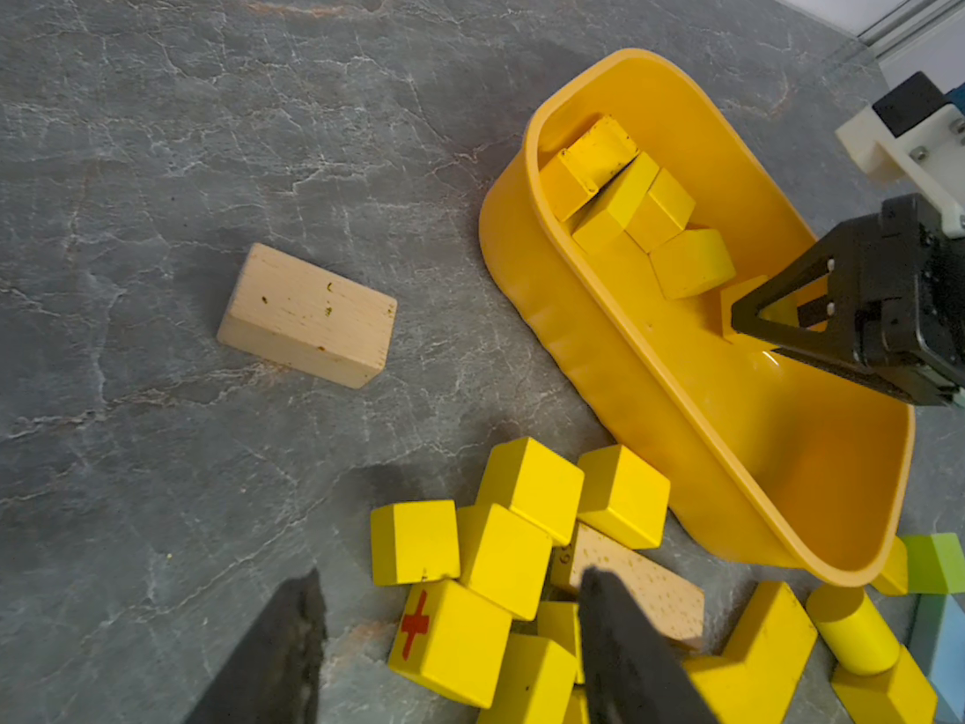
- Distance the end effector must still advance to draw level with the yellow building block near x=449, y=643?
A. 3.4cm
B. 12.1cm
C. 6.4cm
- C
